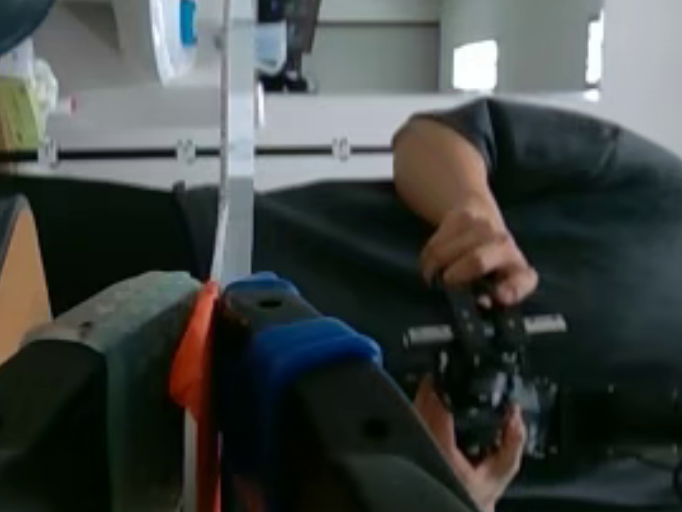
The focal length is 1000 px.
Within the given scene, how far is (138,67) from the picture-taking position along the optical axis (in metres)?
2.35

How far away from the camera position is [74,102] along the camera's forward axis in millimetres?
2399

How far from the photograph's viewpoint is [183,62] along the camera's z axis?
8.128 ft

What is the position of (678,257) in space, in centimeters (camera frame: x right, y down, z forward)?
(37.7, 0.2, 112.3)

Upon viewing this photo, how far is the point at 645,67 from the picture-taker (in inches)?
104.64

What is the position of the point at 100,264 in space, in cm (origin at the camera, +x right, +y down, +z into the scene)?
(-24.3, 0.9, 99.5)

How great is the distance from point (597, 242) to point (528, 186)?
0.10 meters

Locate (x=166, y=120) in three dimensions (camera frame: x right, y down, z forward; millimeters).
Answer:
(-425, -329, 2414)

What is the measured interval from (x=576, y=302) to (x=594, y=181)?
14.1 centimetres

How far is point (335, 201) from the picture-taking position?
1.05 m

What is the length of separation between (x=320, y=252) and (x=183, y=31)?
1.63m

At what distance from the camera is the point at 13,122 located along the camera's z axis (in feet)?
6.63

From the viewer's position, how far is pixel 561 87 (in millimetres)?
2805

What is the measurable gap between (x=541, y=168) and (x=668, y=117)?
5.659ft

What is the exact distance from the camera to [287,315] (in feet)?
0.37

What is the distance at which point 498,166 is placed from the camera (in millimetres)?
1094
